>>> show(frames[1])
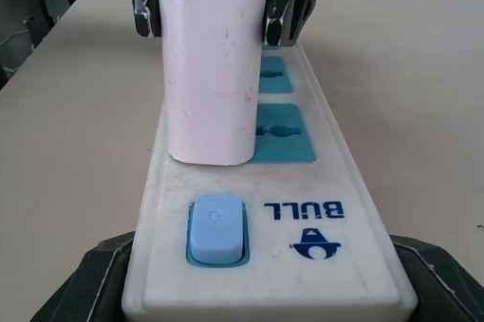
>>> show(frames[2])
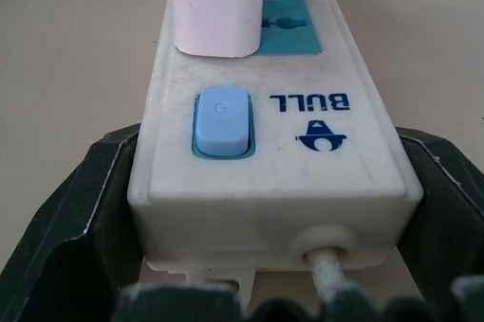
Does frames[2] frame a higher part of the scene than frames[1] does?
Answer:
No.
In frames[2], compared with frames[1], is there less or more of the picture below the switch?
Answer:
More.
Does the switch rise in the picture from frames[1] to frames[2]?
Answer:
Yes.
